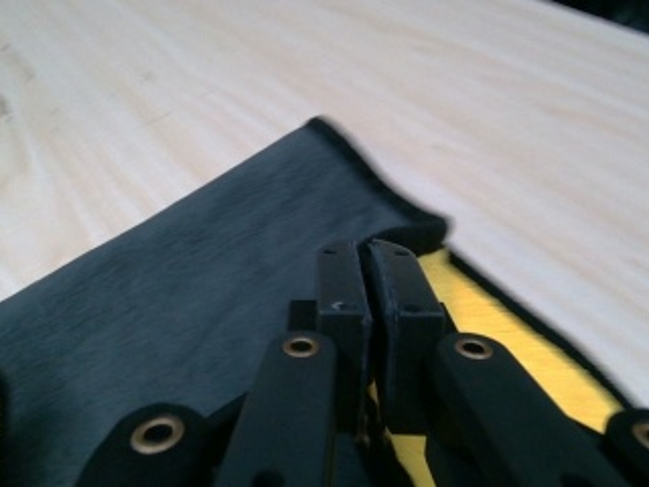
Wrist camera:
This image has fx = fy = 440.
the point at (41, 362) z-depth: 147 millimeters
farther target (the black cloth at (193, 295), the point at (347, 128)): the point at (347, 128)
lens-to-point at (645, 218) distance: 193 millimeters
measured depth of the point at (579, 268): 178 millimeters
